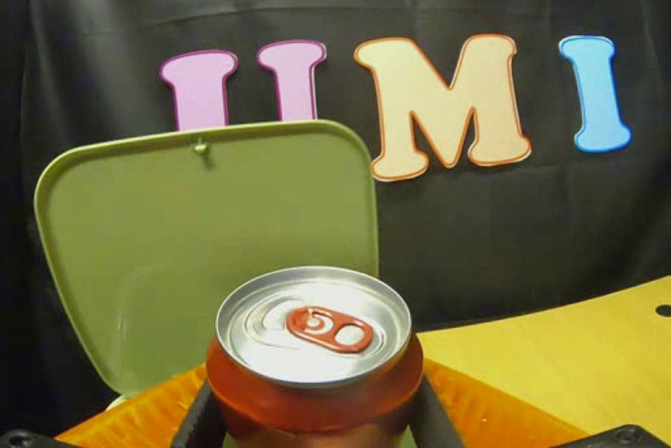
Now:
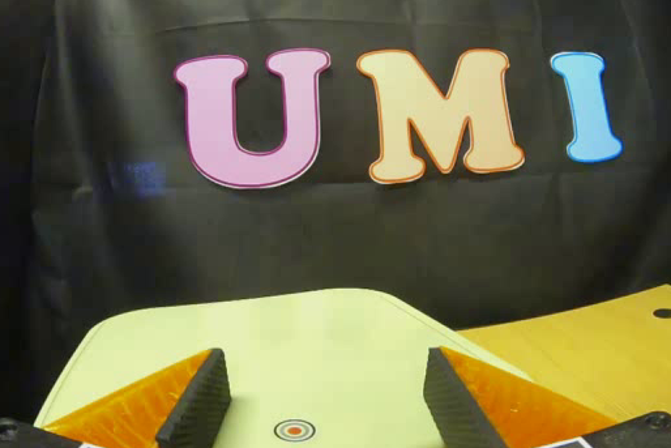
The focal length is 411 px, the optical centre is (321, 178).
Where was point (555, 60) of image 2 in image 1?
[564, 45]
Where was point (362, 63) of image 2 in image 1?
[360, 53]
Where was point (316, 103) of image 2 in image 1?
[312, 99]
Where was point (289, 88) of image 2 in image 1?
[282, 83]
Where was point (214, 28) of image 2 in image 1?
[200, 20]
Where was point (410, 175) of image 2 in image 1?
[413, 171]
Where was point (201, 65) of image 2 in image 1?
[188, 62]
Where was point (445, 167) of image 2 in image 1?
[449, 161]
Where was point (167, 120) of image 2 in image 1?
[156, 121]
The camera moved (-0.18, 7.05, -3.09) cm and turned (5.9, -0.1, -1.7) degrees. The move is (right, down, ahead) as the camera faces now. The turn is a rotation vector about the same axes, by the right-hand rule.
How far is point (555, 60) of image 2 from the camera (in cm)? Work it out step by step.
Match in image 1: (564, 45)
Lens distortion: too large to triangulate
Depth by eye ≈ 76.1 cm
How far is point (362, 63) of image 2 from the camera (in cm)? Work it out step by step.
Match in image 1: (360, 53)
Lens distortion: too large to triangulate
Depth by eye ≈ 74.1 cm
